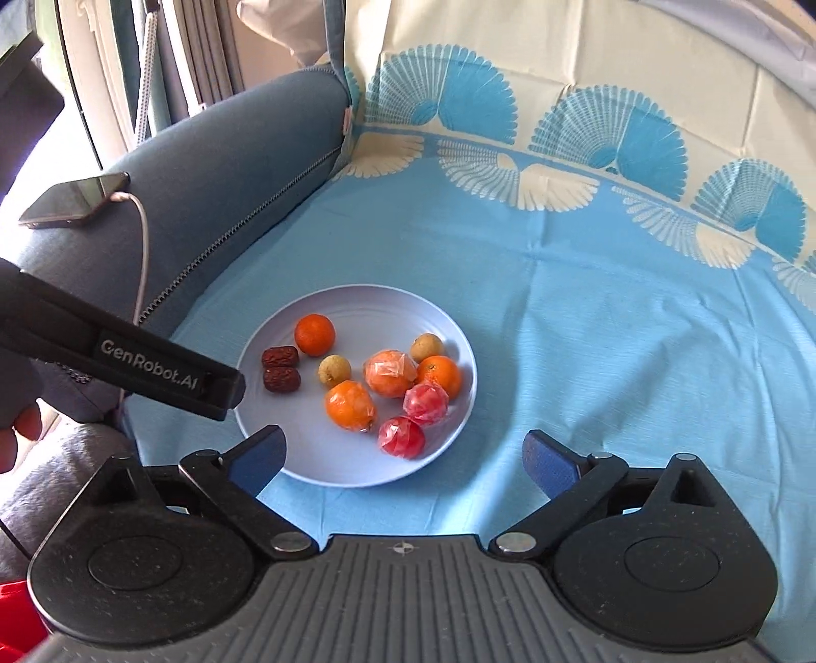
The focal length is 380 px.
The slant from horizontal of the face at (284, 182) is 85°.
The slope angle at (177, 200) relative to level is 65°.
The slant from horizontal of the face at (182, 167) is 44°.
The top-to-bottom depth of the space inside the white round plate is 19 millimeters.
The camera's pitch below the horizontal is 49°.
